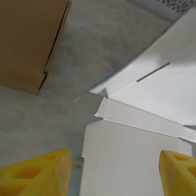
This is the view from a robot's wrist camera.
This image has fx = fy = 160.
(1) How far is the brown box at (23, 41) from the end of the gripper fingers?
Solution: Around 178 mm
